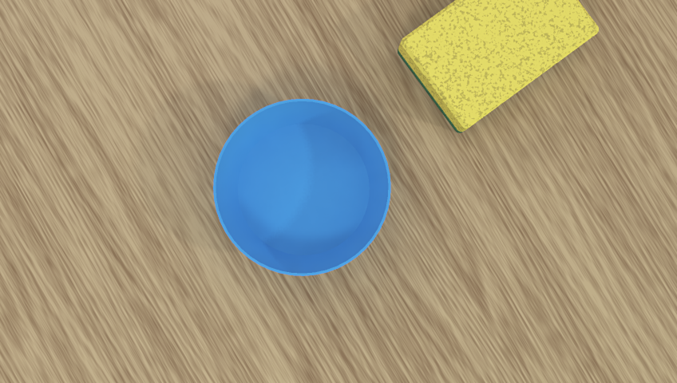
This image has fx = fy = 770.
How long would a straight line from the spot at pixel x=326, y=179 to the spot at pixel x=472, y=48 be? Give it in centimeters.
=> 11.7
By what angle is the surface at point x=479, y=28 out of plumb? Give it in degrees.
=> 90
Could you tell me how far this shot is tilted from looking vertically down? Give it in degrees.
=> 3
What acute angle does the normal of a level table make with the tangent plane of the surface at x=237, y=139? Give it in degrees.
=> 17
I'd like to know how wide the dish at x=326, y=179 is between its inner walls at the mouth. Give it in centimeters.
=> 9.9
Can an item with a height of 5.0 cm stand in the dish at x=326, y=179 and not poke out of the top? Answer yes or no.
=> No
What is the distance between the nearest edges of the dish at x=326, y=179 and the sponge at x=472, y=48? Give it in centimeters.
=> 4.6
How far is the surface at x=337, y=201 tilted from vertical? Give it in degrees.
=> 90
